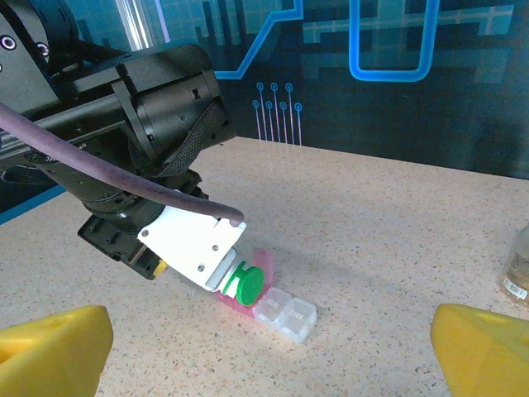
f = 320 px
The side-to-side move that centers the gripper on the bottle at (515, 275) is 24.1cm right.
Projected onto the approach axis, the distance from the fingertips to the bottle at (515, 275) comes to 18.1cm.
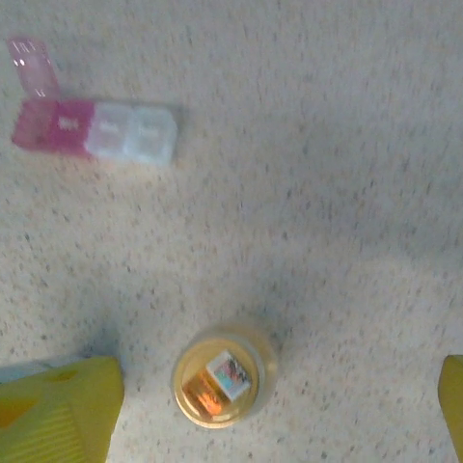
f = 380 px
The side-to-side move that centers the gripper on the amber vial is 2.2cm left.
Projected onto the approach axis, the distance from the fingertips to the amber vial comes to 4.8cm.
